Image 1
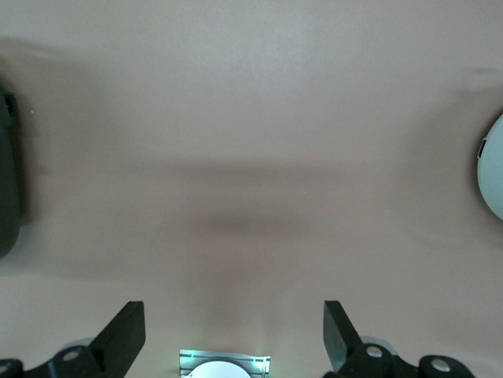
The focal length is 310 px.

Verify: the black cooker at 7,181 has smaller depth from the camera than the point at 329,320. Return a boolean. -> false
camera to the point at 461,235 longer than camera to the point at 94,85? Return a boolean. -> true
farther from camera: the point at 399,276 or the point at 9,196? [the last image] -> the point at 399,276
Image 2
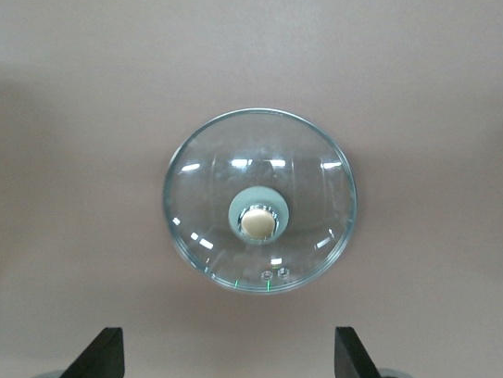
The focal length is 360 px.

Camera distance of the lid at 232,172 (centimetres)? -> 43.4 centimeters
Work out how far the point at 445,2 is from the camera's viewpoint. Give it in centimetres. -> 37.0 centimeters
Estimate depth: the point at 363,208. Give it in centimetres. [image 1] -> 55.0 centimeters
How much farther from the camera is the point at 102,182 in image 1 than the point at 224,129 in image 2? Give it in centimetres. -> 12.2 centimeters
